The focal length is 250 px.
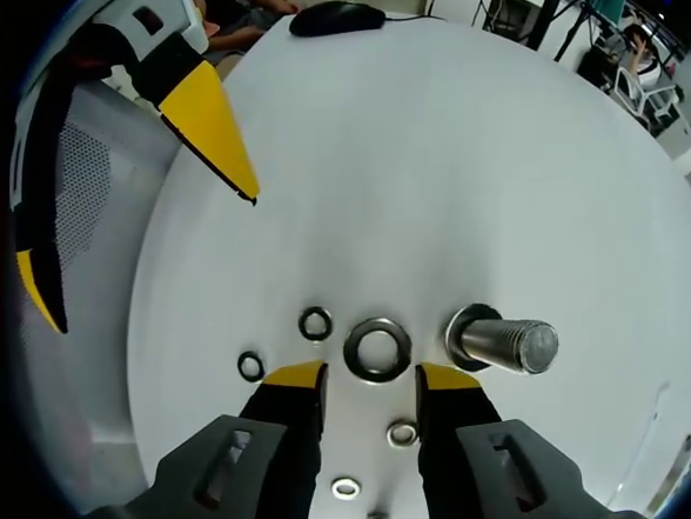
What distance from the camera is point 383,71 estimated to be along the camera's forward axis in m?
0.168

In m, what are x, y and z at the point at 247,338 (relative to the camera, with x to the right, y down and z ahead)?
(-0.057, 0.045, 0.131)

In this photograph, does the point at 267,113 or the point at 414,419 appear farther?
the point at 267,113

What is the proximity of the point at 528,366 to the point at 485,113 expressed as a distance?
18.4 cm

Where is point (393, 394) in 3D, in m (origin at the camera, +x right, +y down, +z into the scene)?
(0.024, 0.071, 0.116)

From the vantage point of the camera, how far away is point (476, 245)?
0.424 feet

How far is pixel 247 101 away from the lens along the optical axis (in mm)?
174

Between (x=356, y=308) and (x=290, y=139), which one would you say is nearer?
(x=356, y=308)

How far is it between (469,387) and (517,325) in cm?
2.8

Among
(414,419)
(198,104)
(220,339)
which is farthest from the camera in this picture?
(220,339)

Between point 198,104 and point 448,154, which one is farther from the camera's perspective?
point 448,154

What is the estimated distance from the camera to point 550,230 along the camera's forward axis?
12.6 centimetres

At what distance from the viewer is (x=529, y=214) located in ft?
0.425

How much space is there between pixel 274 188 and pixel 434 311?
11.9 cm

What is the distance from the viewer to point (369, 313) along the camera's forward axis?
0.418ft

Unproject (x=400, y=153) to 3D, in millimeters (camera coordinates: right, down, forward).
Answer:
(34, -67, 146)

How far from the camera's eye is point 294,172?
0.151 m

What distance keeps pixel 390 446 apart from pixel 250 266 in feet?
0.431

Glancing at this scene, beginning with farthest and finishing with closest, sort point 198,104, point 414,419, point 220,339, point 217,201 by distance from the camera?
point 217,201
point 220,339
point 414,419
point 198,104

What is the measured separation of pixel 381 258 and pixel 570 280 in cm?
13.4

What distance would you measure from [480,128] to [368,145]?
87 millimetres

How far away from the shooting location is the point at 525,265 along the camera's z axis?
0.123 meters

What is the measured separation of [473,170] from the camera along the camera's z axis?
0.140 m
